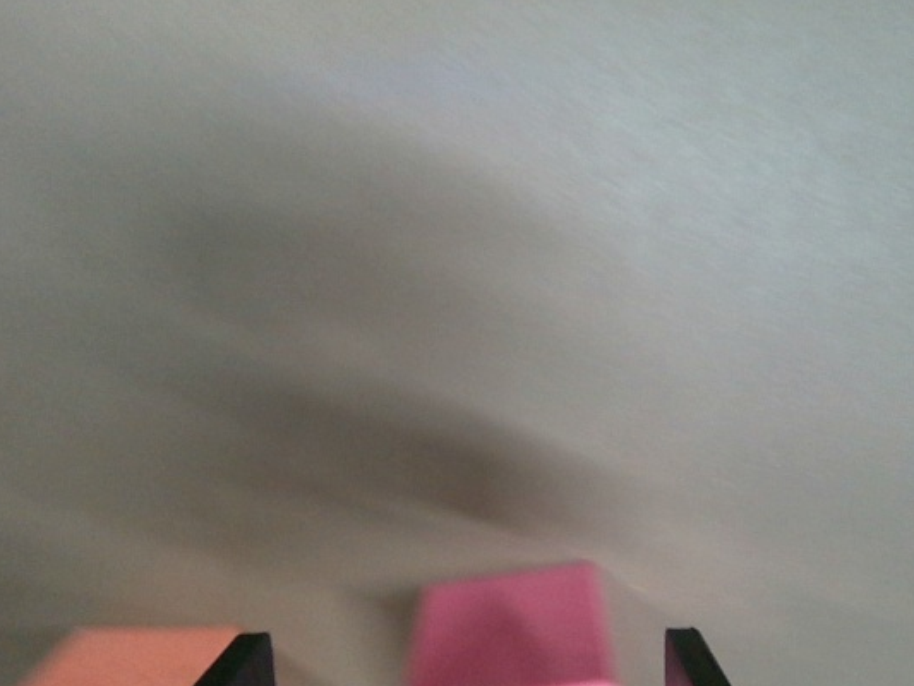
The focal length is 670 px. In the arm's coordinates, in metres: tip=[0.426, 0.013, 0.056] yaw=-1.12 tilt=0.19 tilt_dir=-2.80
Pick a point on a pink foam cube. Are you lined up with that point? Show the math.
Pink foam cube: at (522, 685)
Spot straight below the gripper: (484, 520)
Error right in the image ~ 0.012 m
Error up in the image ~ -0.018 m
Image right, in the arm's axes = (cos(yaw), sin(yaw)) = (cos(-1.12), sin(-1.12)) = (0.436, -0.900)
Image up, in the arm's axes = (-sin(yaw), cos(yaw)) = (0.900, 0.436)
Move = error right * image right + error up * image up = 0.012 * (0.436, -0.900) + (-0.018) * (0.900, 0.436) = (-0.011, -0.019) m
Goal = tip + move = (0.426, 0.013) + (-0.011, -0.019) = (0.415, -0.006) m
Distance to move = sqrt((-0.011)**2 + (-0.019)**2) = 0.022 m
Lined up (within 0.02 m)? 0.022 >= 0.02, so no
